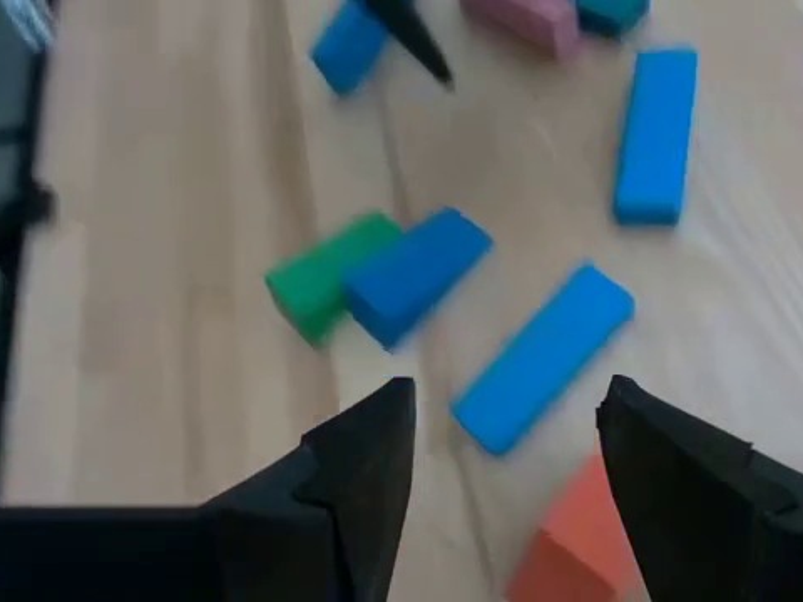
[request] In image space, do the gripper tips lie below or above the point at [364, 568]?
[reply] In the image, the gripper tips are above the point at [364, 568].
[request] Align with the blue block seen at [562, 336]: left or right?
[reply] The blue block seen at [562, 336]? right.
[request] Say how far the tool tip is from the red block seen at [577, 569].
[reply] Estimated at 0.08 meters.
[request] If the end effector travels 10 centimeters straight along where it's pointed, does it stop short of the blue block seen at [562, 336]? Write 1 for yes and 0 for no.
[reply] 0
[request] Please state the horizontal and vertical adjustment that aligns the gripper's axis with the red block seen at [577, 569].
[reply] Move the gripper 0.02 meters to the right and 0.07 meters down.
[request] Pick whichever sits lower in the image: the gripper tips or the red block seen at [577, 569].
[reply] The red block seen at [577, 569] is lower in the image.
